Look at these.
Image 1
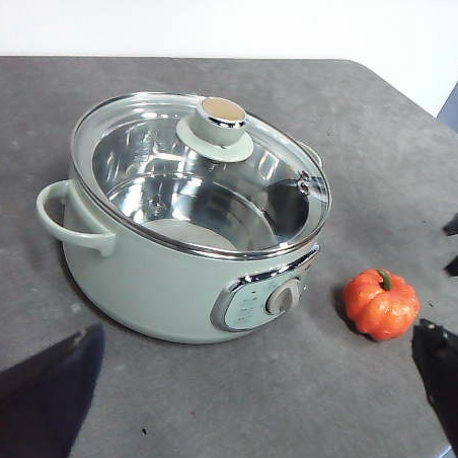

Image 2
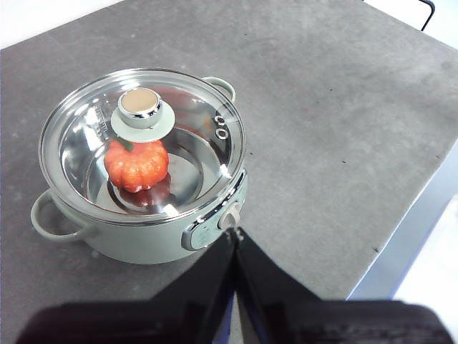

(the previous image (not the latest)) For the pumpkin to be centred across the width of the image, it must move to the left.
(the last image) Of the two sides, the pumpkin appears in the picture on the left.
